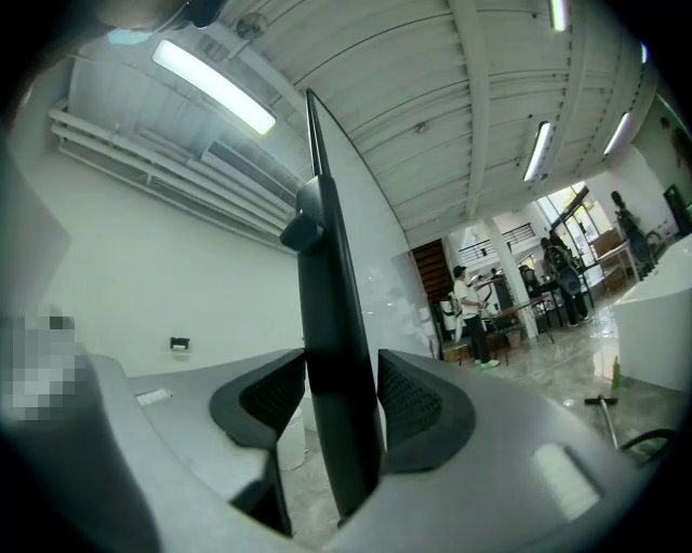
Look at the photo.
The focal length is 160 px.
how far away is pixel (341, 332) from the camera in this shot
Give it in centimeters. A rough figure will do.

Estimated at 9 cm.

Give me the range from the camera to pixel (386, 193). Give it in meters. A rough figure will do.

Approximately 2.23 m.

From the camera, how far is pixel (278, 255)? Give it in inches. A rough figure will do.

Maybe 97 in.

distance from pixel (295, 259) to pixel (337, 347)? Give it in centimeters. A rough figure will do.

That's roughly 281 cm.

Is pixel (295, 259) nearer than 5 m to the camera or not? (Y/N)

Y

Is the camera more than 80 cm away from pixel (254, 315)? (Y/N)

Y

